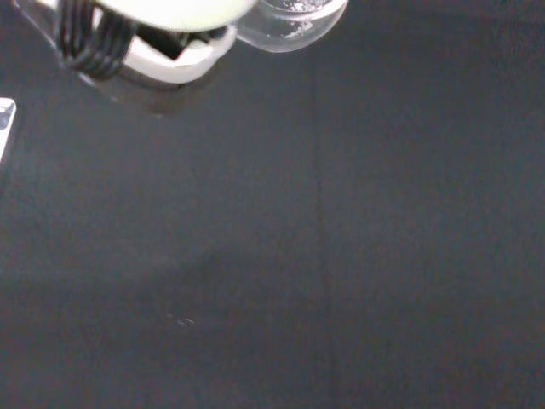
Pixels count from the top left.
depth check: the spot at pixel (429, 188) beyond the spot at pixel (67, 318)? Yes or no?
Answer: yes
depth check: the spot at pixel (510, 131) beyond the spot at pixel (106, 216)? Yes or no?
Answer: yes
depth check: the spot at pixel (258, 221) beyond the spot at pixel (329, 117)? Yes or no?
Answer: no
Not the pixel distance, the real one: how far is the spot at pixel (106, 216) from the spot at pixel (447, 308)?
Answer: Approximately 0.260m.
